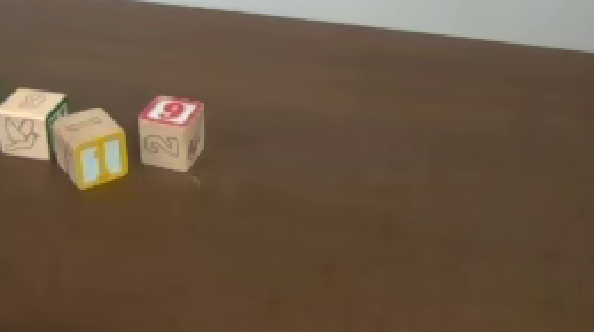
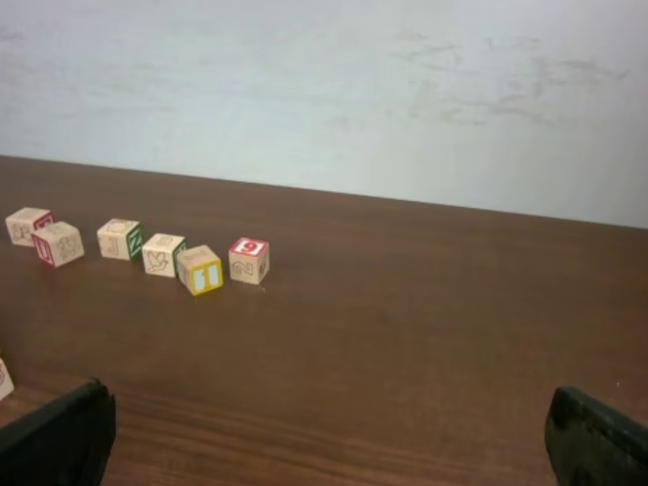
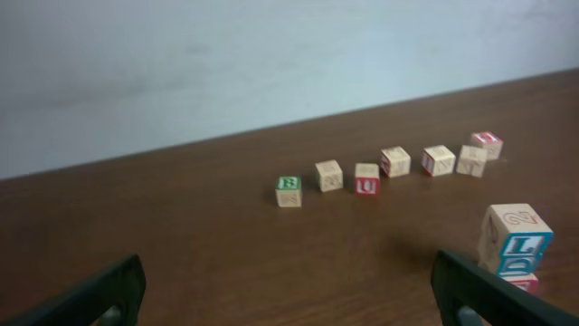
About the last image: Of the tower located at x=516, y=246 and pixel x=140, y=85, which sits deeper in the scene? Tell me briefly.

Pixel x=140, y=85, by depth.

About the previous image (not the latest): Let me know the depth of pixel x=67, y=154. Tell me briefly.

The depth is 673mm.

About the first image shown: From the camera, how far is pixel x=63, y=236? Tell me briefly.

Close to 379mm.

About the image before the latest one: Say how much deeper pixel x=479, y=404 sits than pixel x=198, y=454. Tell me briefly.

Around 47mm, I think.

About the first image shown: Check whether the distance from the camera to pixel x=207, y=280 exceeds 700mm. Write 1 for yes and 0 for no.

0

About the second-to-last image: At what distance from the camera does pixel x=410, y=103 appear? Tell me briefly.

Around 561mm.

